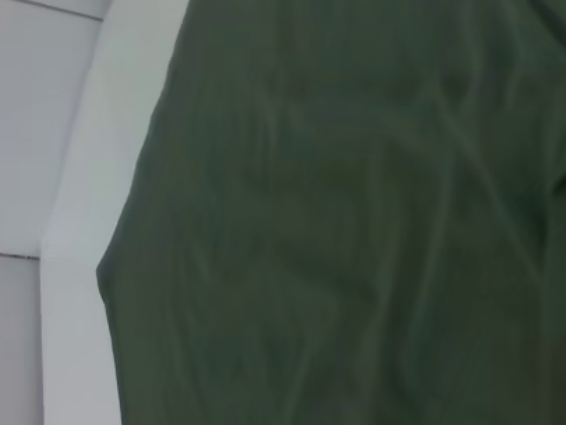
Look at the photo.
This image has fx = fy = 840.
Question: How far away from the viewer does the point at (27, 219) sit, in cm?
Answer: The range from the camera to the point at (27, 219) is 120.4 cm.

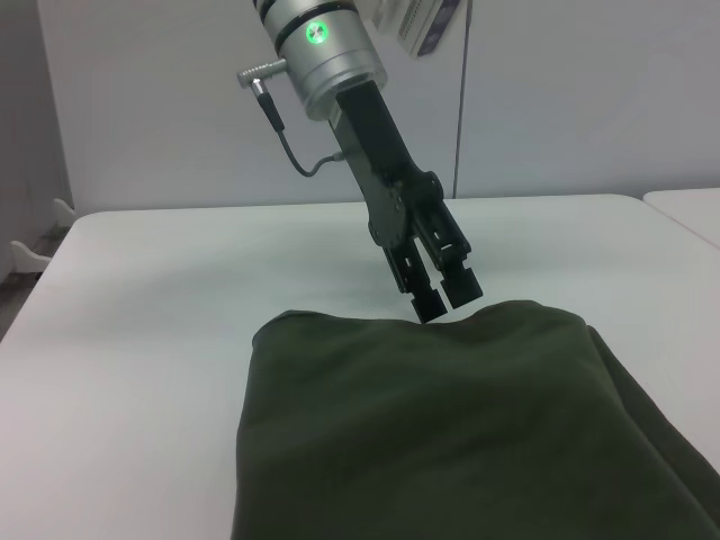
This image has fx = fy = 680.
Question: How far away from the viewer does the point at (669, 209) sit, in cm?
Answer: The range from the camera to the point at (669, 209) is 74.5 cm.

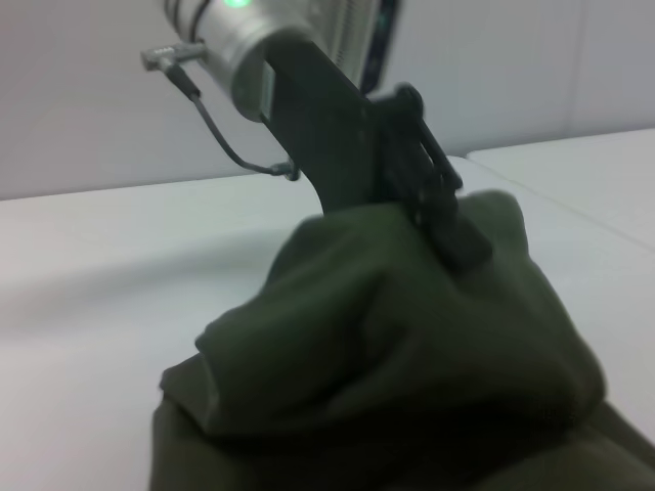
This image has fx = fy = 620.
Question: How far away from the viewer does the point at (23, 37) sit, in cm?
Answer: The range from the camera to the point at (23, 37) is 66.4 cm.

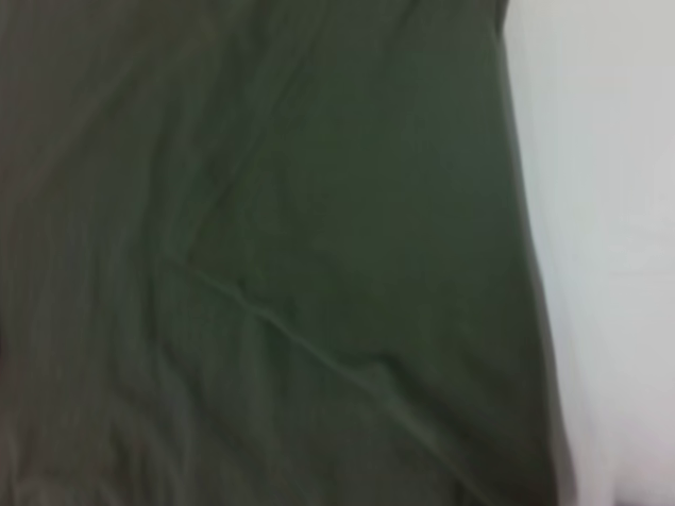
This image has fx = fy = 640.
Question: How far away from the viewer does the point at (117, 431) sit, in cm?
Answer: The range from the camera to the point at (117, 431) is 32.3 cm.

